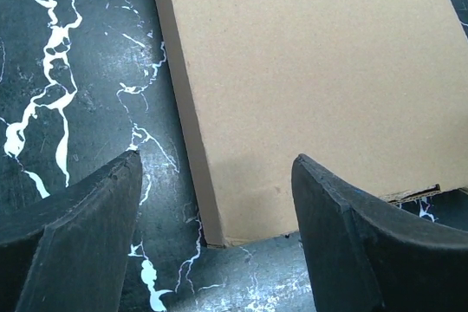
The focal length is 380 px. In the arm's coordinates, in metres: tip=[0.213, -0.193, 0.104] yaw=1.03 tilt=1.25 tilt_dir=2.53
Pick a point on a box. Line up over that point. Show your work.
Box: pixel (320, 35)
Spot straight below the gripper: (199, 179)
Error right in the picture: about 0.065 m
Error up in the picture: about 0.081 m
Picture right, in the arm's axes = (cos(yaw), sin(yaw)) = (cos(1.03), sin(1.03)) = (0.515, 0.857)
Picture up, in the arm's axes = (-sin(yaw), cos(yaw)) = (-0.857, 0.515)
Move = error right * picture right + error up * picture up = 0.065 * (0.515, 0.857) + 0.081 * (-0.857, 0.515) = (-0.036, 0.097) m
Goal = tip + move = (0.213, -0.193) + (-0.036, 0.097) = (0.177, -0.096) m
Distance to move = sqrt((-0.036)^2 + 0.097^2) = 0.103 m
Lined up before moving (within 0.02 m)? 0.103 >= 0.02, so no
